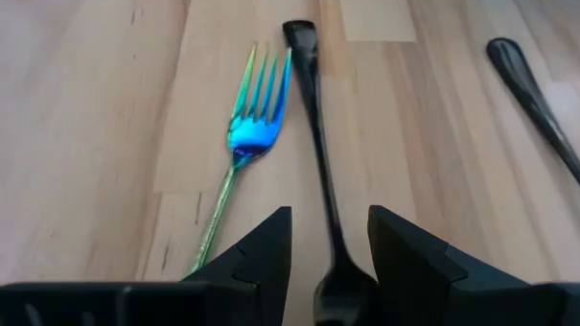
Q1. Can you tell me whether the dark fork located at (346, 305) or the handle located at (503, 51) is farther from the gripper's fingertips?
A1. handle

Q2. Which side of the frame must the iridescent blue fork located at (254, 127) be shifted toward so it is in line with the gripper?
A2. right

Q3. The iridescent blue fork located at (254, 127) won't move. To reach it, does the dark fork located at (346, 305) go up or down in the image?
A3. up

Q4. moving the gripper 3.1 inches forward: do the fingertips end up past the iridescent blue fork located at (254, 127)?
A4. yes

